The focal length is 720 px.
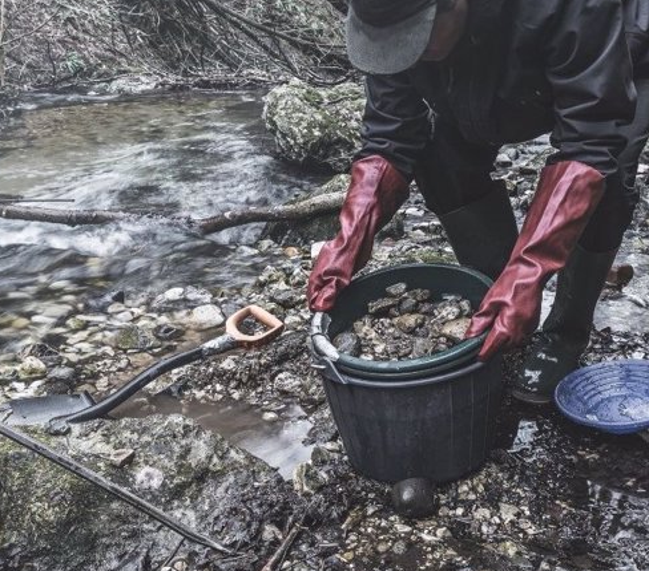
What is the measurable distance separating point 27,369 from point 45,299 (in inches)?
38.9

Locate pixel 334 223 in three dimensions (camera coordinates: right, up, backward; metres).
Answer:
(0.06, 0.40, -4.57)

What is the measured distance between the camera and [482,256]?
115 inches

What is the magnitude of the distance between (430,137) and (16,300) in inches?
111

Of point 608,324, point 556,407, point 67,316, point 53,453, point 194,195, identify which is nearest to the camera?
point 53,453

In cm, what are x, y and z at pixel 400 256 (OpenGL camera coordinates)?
(42, 16, -394)

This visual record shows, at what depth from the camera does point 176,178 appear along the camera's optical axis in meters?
6.19

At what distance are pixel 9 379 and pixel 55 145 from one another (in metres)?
4.41

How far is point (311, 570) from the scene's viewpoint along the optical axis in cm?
207

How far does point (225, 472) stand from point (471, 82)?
1485 mm

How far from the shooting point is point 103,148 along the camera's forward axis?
7027mm

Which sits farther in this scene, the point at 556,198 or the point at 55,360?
the point at 55,360

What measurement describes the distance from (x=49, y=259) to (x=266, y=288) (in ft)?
5.57

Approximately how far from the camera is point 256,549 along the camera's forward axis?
2.15 meters

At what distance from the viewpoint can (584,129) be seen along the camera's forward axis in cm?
199

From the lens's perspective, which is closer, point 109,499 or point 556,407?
point 109,499

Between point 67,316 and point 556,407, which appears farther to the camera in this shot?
point 67,316

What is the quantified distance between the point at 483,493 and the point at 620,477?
1.42 feet

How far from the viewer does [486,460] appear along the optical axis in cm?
242

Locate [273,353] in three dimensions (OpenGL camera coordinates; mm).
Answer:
(-227, -302, -3199)

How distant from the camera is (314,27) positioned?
32.2 ft

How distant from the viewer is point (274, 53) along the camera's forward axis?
352 inches

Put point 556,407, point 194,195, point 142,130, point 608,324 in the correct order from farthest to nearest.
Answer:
point 142,130, point 194,195, point 608,324, point 556,407
